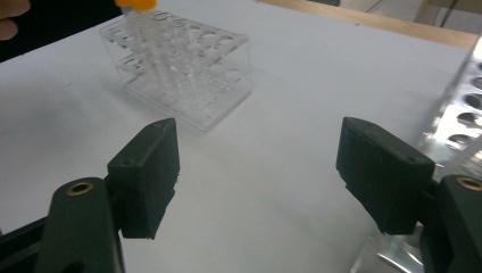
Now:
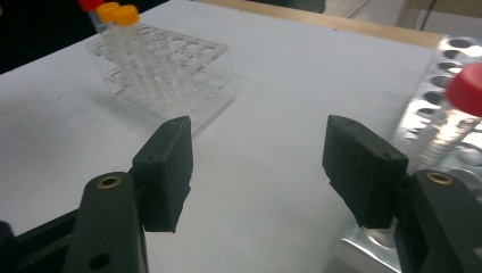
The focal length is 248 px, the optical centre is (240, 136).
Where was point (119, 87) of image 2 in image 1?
[132, 75]
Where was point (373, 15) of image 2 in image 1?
[390, 12]
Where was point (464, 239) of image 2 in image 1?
on the gripper
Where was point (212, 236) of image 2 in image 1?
[225, 237]
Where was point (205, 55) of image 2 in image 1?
[223, 45]
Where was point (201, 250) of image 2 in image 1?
[214, 252]
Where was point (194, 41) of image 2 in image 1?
[212, 30]
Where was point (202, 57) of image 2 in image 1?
[221, 47]
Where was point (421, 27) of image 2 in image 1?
[441, 25]
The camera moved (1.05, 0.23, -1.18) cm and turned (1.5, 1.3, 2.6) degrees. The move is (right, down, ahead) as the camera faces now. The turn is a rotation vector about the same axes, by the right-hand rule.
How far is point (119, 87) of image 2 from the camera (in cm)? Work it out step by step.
Match in image 1: (132, 75)
Lens distortion: small
Corrected for the turn = (132, 75) rotated by (-1.5, -1.3, -2.6) degrees = (123, 86)
Disparity in x = 123 - 119 = 4 px, too small to triangulate
Estimated depth ≈ 35.0 cm
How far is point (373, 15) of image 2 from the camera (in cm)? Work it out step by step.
Match in image 1: (390, 12)
Lens distortion: small
Corrected for the turn = (390, 12) rotated by (-1.5, -1.3, -2.6) degrees = (375, 15)
Disparity in x = 375 - 373 = 2 px, too small to triangulate
Estimated depth ≈ 203.3 cm
